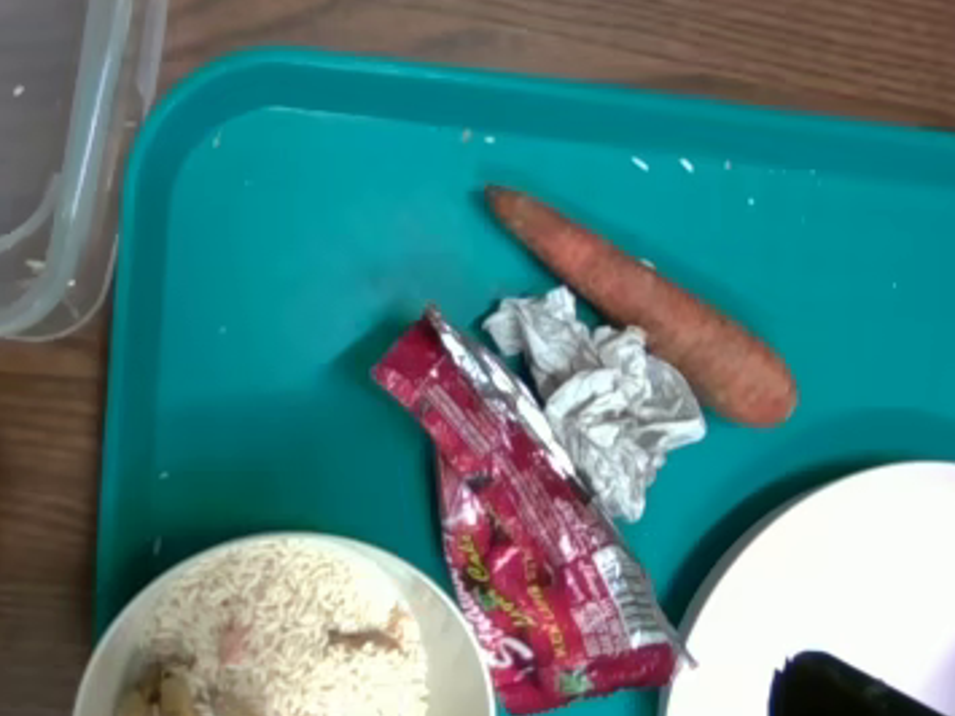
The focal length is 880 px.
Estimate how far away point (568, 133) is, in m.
0.29
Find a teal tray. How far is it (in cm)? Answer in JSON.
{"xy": [932, 257], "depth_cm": 32.4}
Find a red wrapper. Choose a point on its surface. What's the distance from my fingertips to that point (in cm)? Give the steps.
Where the fingertips would meet: pixel (349, 688), depth ≈ 9.5 cm
Red wrapper: pixel (555, 590), depth ≈ 27.3 cm
Ahead = object depth - fingertip depth = 27.3 - 9.5 = 17.8 cm
Right of the fingertips ≈ 6.3 cm
Down from the fingertips ≈ 3.2 cm
Straight-line distance = sqrt(ahead^2 + right^2 + down^2) = sqrt(17.8^2 + 6.3^2 + 3.2^2) = 19.2 cm
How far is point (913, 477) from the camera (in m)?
0.30
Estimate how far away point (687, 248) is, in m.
0.31
